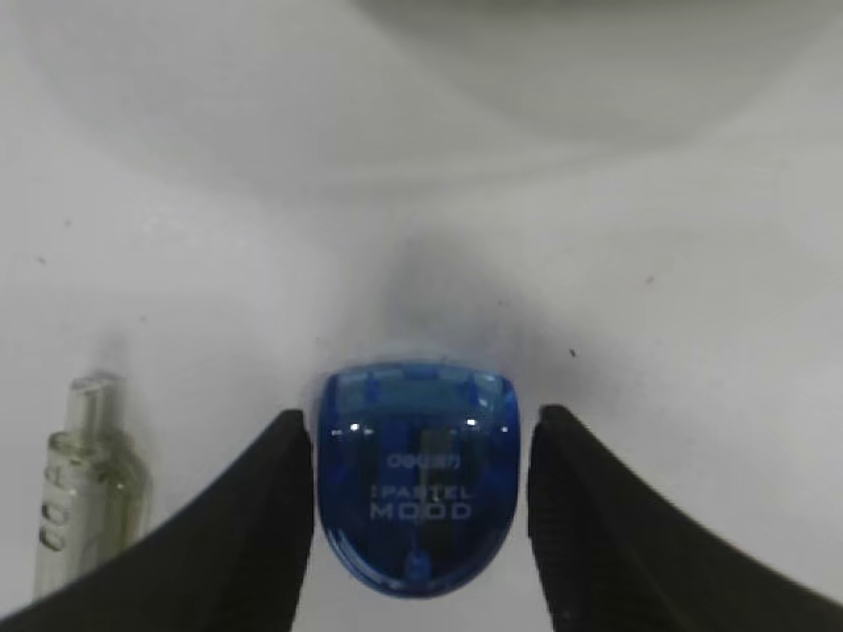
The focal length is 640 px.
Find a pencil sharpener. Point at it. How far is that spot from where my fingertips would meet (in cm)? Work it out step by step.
Where the fingertips would meet: pixel (417, 426), depth ≈ 12.1 cm
Pencil sharpener: pixel (415, 472), depth ≈ 11.4 cm
Ahead = object depth − fingertip depth = 11.4 − 12.1 = -0.7 cm
Right of the fingertips ≈ 0.0 cm
Down from the fingertips ≈ 0.7 cm
Straight-line distance = √(ahead² + right² + down²) = √((-0.7)² + 0.0² + 0.7²) = 1.0 cm
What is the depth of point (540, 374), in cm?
13.3
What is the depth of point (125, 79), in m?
0.123
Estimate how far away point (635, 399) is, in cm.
13.4
